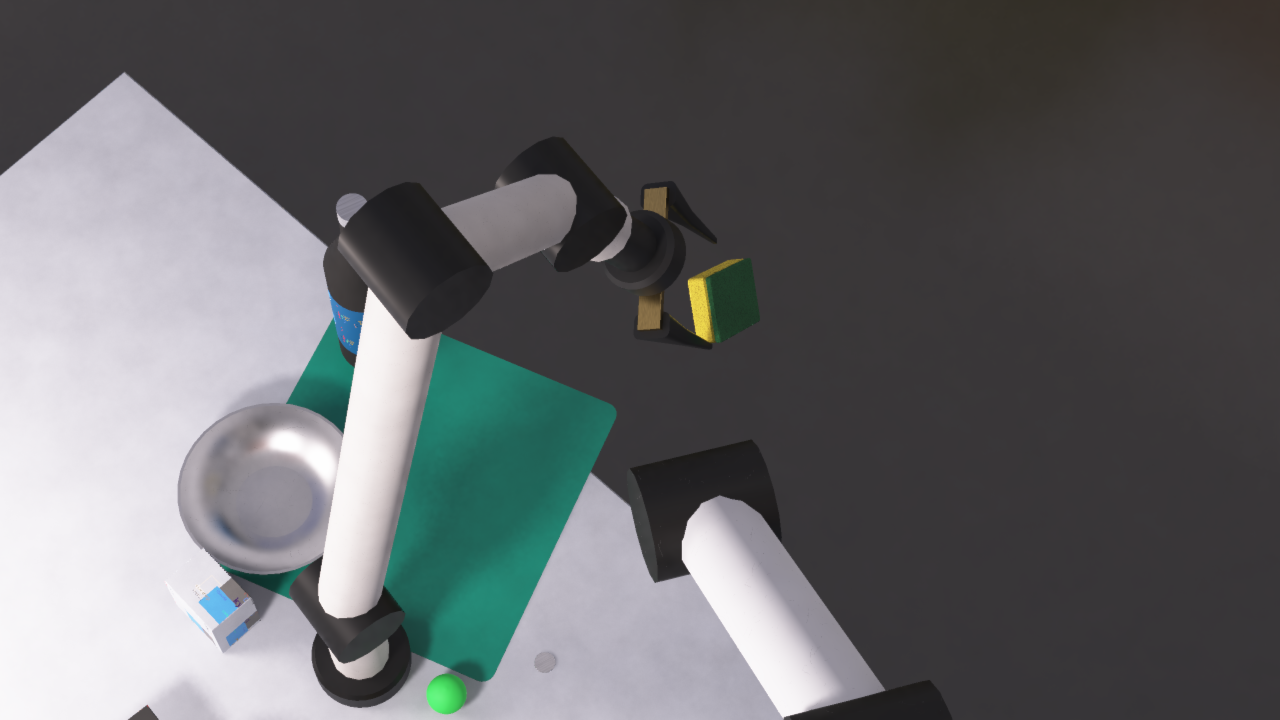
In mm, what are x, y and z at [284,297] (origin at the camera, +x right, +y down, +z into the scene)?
(-384, -67, 2255)

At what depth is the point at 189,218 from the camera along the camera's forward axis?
228.9cm

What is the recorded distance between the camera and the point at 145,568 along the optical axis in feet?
6.97

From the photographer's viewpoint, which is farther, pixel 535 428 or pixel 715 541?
pixel 535 428

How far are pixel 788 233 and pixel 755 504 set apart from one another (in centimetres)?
162.7

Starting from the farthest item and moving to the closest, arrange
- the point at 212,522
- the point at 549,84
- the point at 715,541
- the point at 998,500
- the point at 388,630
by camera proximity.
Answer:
the point at 549,84 > the point at 998,500 > the point at 212,522 > the point at 388,630 > the point at 715,541

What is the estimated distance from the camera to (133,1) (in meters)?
3.28

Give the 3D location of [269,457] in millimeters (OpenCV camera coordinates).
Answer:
(-386, 101, 2174)

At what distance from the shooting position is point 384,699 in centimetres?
206.7

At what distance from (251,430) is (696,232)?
22.05 inches

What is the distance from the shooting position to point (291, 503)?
2.15 metres

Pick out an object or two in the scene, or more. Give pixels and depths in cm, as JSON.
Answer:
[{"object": "sponge", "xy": [724, 300], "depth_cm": 191.2}, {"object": "coin", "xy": [544, 662], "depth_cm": 210.1}]

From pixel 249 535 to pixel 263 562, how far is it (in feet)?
0.14

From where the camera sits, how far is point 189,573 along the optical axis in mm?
2044

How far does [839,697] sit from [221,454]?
0.97m

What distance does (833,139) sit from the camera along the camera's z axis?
3232mm

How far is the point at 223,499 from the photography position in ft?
7.06

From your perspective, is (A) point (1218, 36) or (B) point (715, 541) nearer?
(B) point (715, 541)
